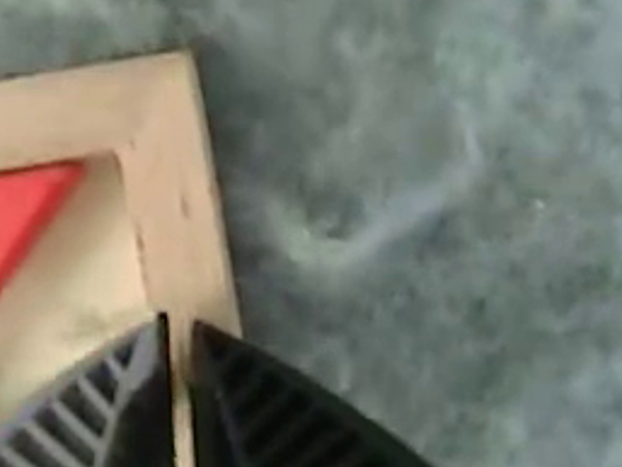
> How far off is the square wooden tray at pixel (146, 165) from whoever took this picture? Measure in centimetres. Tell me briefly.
Roughly 11.8 cm.
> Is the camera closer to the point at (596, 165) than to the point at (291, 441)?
No
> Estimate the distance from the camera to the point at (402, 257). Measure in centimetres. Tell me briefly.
It's about 12.9 cm away.
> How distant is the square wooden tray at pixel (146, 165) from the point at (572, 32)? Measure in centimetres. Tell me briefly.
Best guess: 5.0 cm.
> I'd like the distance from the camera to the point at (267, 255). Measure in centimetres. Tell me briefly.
It's about 12.8 cm away.
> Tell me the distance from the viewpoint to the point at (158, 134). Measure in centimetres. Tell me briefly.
The camera is 11.7 cm from the point at (158, 134).
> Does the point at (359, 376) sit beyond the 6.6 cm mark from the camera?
Yes
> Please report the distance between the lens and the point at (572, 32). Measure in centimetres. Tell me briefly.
Depth: 12.5 cm.
